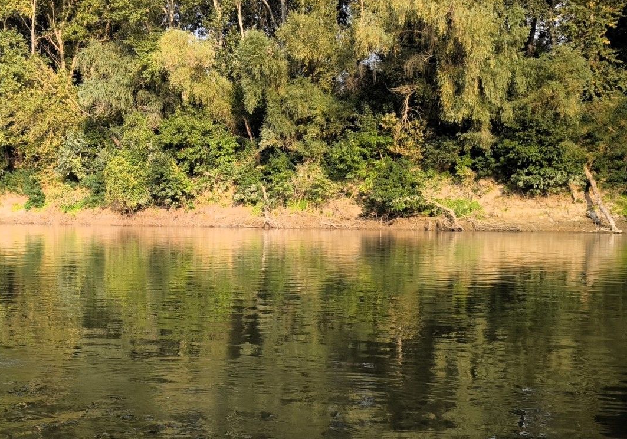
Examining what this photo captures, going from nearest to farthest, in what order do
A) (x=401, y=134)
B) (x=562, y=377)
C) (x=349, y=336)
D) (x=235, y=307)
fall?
(x=562, y=377)
(x=349, y=336)
(x=235, y=307)
(x=401, y=134)

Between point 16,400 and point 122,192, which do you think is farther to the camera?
point 122,192

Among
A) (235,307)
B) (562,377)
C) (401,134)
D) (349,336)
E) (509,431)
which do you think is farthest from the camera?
(401,134)

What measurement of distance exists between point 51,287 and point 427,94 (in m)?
29.9

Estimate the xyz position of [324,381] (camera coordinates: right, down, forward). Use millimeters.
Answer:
(123, 1929, 9753)

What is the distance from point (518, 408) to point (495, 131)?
38.6 metres

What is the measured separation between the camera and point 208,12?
5818cm

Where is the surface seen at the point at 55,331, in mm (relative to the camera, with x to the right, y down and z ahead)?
(-4111, 1789, 12702)

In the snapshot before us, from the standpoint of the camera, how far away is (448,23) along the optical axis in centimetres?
4150

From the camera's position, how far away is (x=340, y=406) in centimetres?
858

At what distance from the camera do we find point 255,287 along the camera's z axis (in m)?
19.0

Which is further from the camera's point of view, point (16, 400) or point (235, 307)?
point (235, 307)

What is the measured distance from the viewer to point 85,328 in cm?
1308

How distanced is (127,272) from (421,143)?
27.6m

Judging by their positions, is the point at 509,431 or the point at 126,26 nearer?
the point at 509,431

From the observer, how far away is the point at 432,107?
46.6 m

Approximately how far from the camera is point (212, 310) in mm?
15232

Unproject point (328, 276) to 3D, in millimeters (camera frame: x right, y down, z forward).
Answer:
(368, 1492, 21537)

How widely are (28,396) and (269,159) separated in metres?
41.1

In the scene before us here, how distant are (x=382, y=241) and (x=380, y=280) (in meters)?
15.4

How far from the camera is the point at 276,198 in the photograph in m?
47.8

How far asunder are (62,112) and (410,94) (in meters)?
22.8

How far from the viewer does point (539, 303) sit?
55.2 feet
